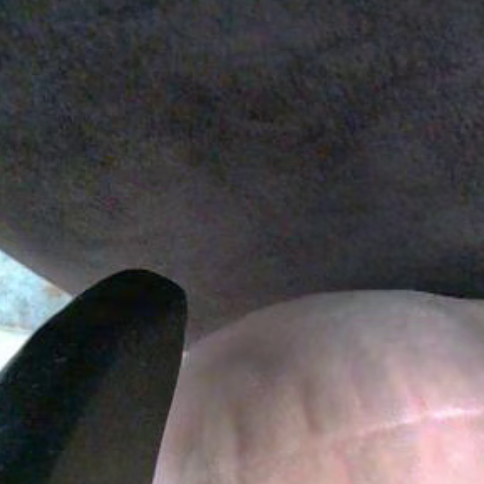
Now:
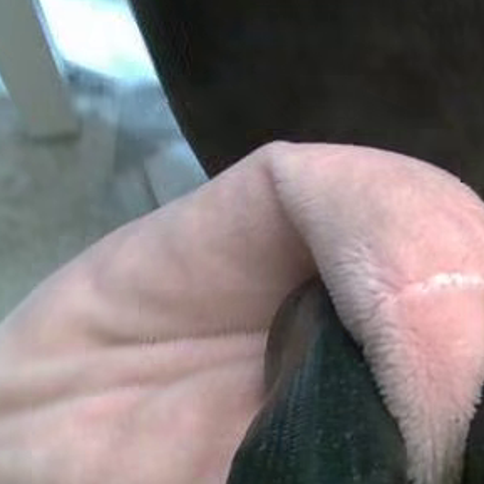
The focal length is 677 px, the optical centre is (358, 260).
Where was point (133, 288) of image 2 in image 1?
moved
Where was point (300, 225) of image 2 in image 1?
moved
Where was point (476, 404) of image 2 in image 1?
moved
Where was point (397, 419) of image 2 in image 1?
moved
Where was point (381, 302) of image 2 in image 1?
moved
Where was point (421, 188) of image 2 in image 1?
moved
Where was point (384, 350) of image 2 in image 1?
moved
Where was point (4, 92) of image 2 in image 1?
out of view
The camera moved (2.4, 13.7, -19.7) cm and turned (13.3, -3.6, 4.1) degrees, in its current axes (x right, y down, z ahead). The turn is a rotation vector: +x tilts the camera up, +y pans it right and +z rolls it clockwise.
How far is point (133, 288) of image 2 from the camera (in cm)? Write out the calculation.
In image 1: it moved, so can't triangulate
Depth: about 11.7 cm
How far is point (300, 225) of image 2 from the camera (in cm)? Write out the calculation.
In image 1: it moved, so can't triangulate
Depth: about 8.5 cm
